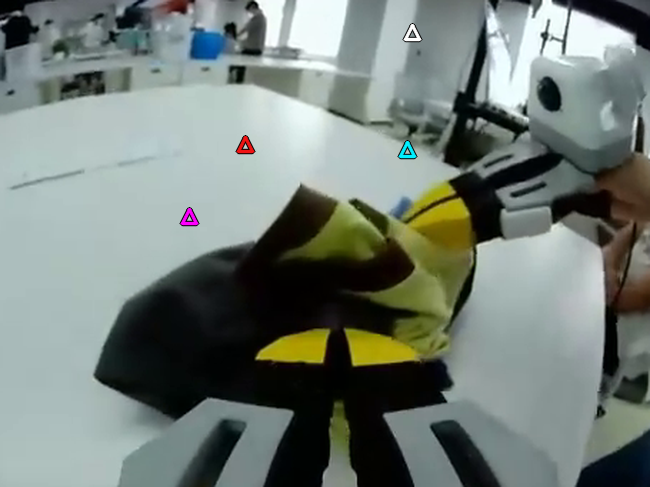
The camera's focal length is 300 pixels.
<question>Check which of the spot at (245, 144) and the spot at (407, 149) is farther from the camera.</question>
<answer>spot at (407, 149)</answer>
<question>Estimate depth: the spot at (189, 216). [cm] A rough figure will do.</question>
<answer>28</answer>
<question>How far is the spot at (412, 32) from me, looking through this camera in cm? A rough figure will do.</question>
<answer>328</answer>
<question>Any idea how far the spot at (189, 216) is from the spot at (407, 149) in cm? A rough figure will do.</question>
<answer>49</answer>
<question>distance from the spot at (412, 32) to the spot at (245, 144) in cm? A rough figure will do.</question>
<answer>411</answer>
